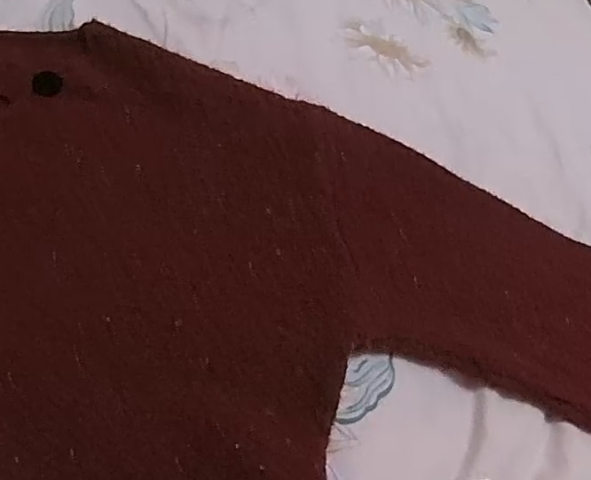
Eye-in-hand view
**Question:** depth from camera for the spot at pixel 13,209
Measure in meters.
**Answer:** 0.261 meters

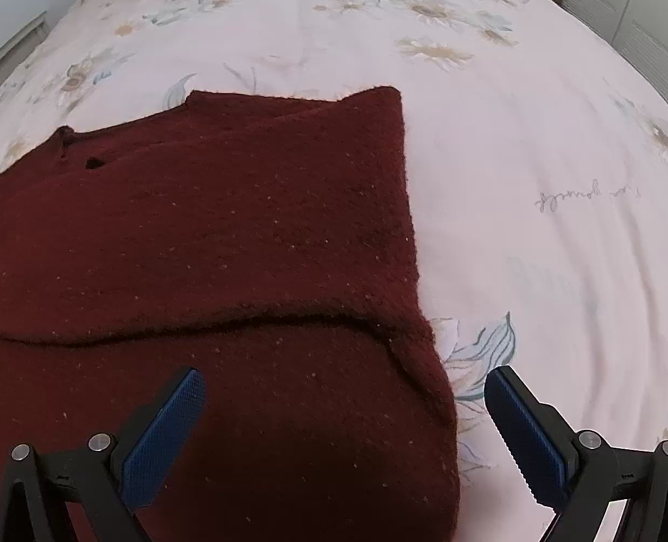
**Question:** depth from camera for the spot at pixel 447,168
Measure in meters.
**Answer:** 0.218 meters

